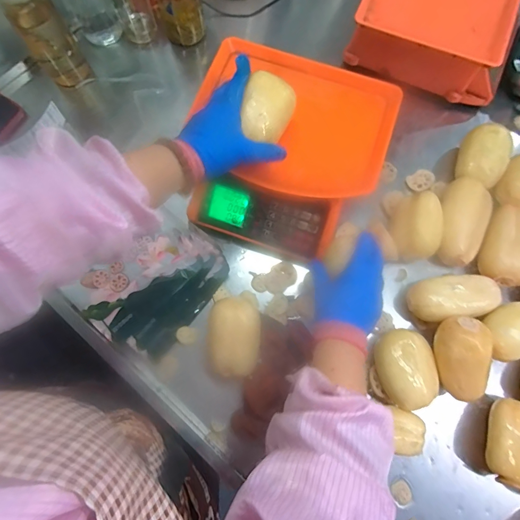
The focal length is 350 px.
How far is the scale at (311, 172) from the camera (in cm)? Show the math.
Edges: (189, 112), (382, 170)
Physical size: about 32.3 cm
Apparent size = sqrt((382 - 189)^2 + (170 - 112)^2) = 202 px
Distance = focal length * physical size / apparent size = 350 * 32.3 / 202 = 56.0 cm
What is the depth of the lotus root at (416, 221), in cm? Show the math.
Edges: (416, 193), (416, 259)
Physical size: about 10.7 cm
Apparent size = 259 - 193 = 66 px
Distance = focal length * physical size / apparent size = 350 * 10.7 / 66 = 56.7 cm
